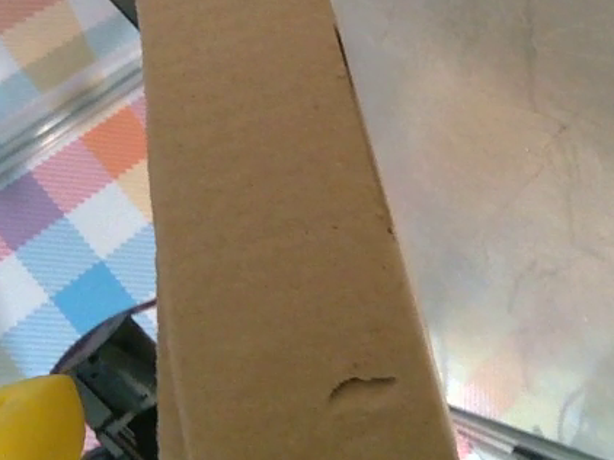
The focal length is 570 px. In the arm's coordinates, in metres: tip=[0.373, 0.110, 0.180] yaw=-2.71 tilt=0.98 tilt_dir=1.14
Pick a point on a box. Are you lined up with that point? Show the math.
Box: at (304, 419)
Where the gripper would land, going straight down: right of the picture
Gap right in the picture ≈ 0.000 m
Gap up in the picture ≈ 0.021 m
Picture right, in the arm's axes = (cos(yaw), sin(yaw)) = (cos(-2.71), sin(-2.71)) = (-0.908, -0.418)
Picture up, in the arm's axes = (-sin(yaw), cos(yaw)) = (0.418, -0.908)
Move = gap right × picture right + gap up × picture up = 0.000 × (-0.908, -0.418) + 0.021 × (0.418, -0.908) = (0.009, -0.019) m
New position = tip + move = (0.373, 0.110) + (0.009, -0.019) = (0.382, 0.091) m
Length of the move = √(0.009² + (-0.019)²) = 0.021 m
Lined up (within 0.02 m)? 0.021 ≥ 0.02, so no
